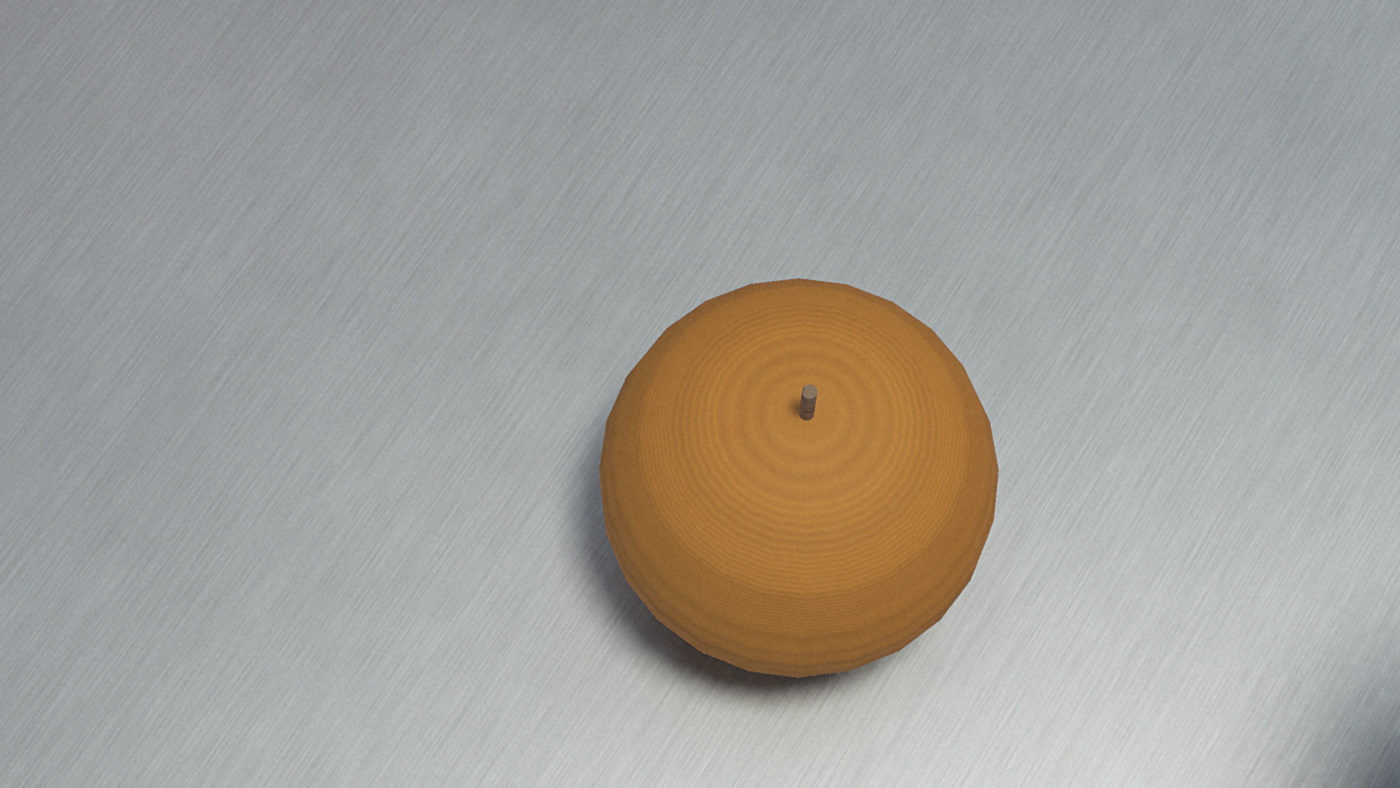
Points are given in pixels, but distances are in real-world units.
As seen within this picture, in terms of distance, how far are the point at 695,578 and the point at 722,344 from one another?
3.9cm

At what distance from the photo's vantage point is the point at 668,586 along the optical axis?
0.47 metres

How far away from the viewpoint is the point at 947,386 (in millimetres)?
475

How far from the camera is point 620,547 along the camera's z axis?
48.1 centimetres

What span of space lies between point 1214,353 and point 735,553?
0.404ft

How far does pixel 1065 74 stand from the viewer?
21.93 inches

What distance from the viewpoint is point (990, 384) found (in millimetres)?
533

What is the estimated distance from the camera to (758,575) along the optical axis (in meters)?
0.46

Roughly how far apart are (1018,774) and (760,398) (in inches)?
3.66

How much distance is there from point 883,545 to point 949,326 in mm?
86

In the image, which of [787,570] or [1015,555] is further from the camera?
[1015,555]

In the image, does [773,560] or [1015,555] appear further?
[1015,555]

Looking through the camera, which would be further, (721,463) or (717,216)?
(717,216)

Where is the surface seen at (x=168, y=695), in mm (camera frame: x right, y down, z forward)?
(-96, 55, 510)

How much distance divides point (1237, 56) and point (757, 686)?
0.16 m

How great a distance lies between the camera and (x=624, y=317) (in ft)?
1.76

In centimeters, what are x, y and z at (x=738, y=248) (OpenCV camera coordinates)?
(0.7, -2.8, 54.3)

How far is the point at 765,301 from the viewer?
0.48 m

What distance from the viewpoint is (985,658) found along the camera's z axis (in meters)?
0.51

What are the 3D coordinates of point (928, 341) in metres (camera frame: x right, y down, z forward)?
(0.039, -0.009, 0.480)

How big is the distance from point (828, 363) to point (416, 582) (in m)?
0.10
